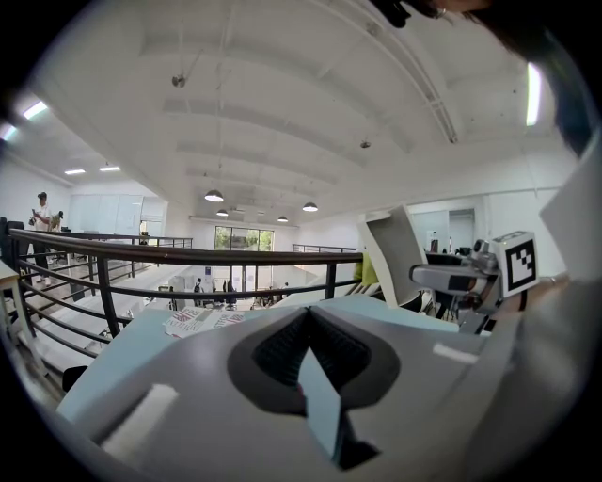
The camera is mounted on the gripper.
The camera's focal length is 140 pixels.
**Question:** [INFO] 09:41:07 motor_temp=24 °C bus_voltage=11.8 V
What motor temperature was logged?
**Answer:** 24 °C

**Question:** Depth-wise, which is further back, the point at <397, 249> or pixel <356, 199>?
**Answer:** pixel <356, 199>

**Question:** How distant is pixel <356, 199> from the point at <397, 249>? Measure in m. Number only.
**Answer:** 4.92

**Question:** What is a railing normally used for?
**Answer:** It keeps people from falling off an edge.

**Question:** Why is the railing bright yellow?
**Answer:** It isn't yellow; the railing is dark.

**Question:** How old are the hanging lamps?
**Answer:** Can't tell from the photo.

**Question:** Need depth of pixel <298, 168> from the camera. Measure in m. Number only.
**Answer:** 4.37

